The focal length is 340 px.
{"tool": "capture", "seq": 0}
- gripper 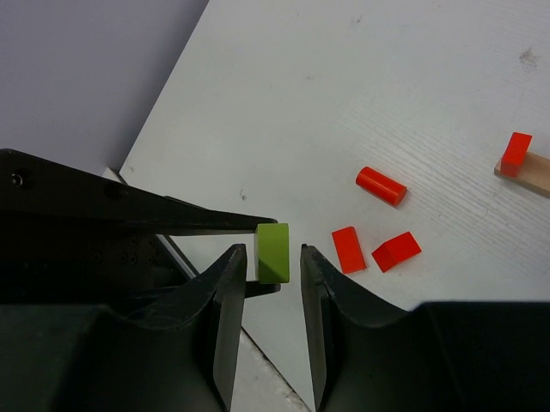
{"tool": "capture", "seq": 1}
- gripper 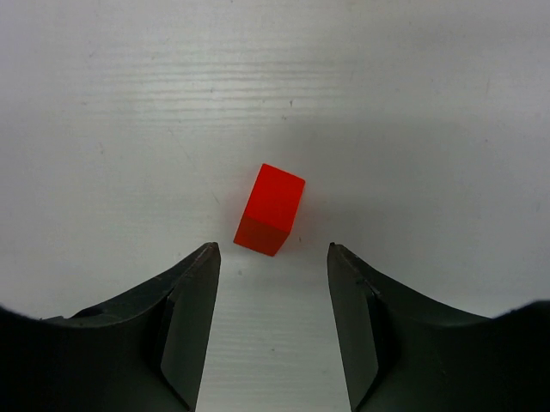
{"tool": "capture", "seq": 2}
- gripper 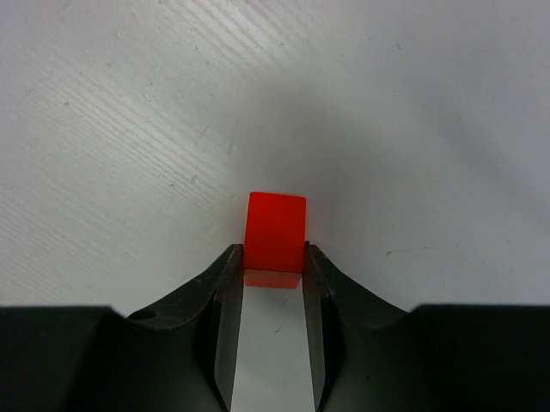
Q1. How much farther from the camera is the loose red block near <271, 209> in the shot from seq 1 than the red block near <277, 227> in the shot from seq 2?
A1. 2.9 cm.

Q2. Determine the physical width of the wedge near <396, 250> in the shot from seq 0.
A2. 2.6 cm.

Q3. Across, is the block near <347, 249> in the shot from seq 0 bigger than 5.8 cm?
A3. No.

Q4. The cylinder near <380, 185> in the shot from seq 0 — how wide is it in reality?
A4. 2.4 cm.

